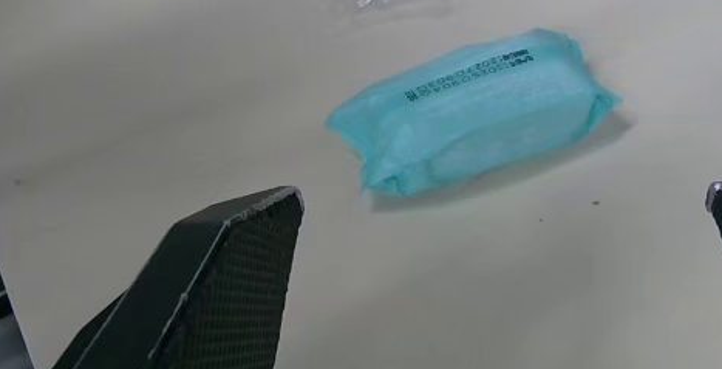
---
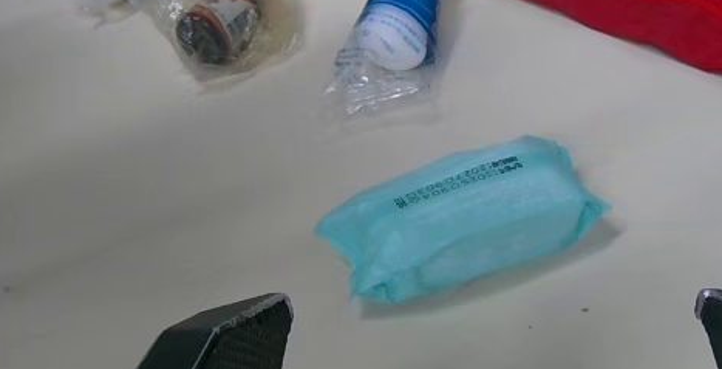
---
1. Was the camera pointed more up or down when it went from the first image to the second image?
Up.
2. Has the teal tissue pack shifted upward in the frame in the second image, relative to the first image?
No.
